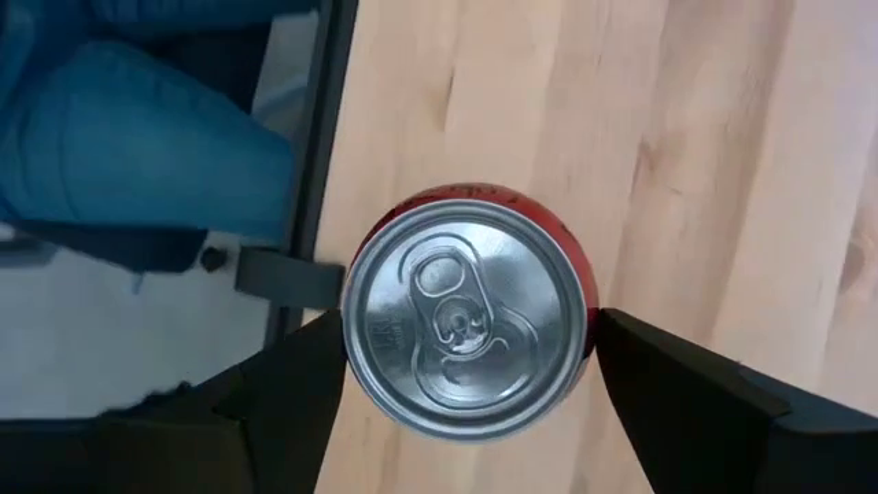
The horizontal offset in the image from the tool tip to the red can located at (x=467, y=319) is 4 millimetres to the left.
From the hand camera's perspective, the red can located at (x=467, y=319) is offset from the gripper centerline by 8 millimetres up.
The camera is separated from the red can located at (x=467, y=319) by 96 millimetres.
